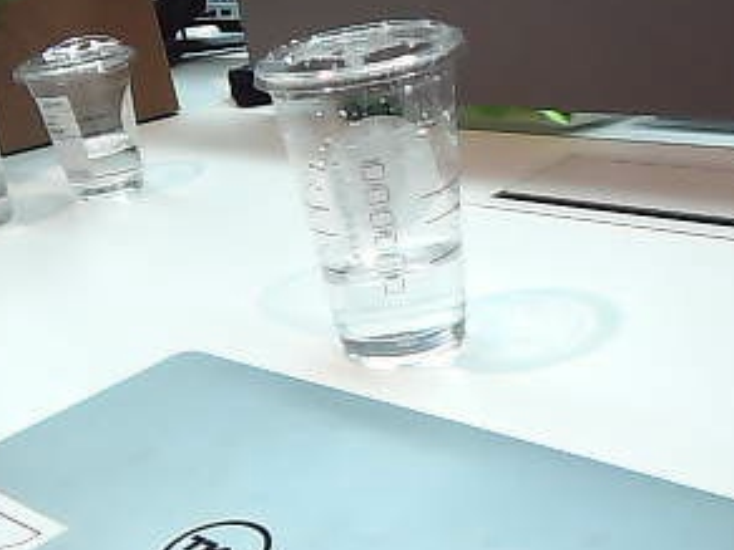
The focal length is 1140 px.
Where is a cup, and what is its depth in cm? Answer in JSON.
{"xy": [360, 94], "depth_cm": 47.6}
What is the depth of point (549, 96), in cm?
86.3
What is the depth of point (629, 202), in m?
0.710
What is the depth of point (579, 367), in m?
0.521
